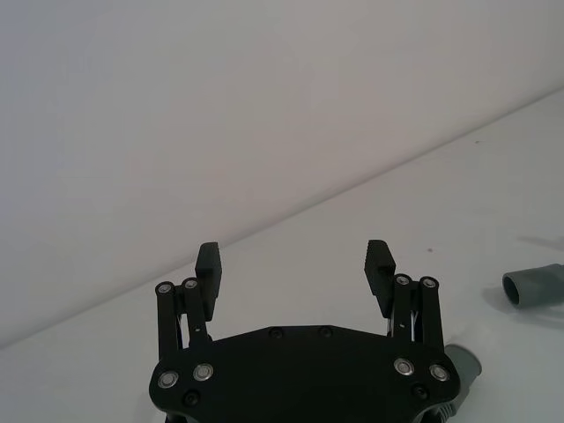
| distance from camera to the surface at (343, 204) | 0.413 m |
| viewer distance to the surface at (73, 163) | 0.264 m |
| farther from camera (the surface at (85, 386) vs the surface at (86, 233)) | the surface at (86, 233) |
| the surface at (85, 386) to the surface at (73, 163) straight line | 0.163 m |
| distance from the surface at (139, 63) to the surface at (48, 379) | 0.242 m |
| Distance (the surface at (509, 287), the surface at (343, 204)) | 0.192 m |
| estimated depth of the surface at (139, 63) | 0.261 m |
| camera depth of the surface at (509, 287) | 0.267 m |
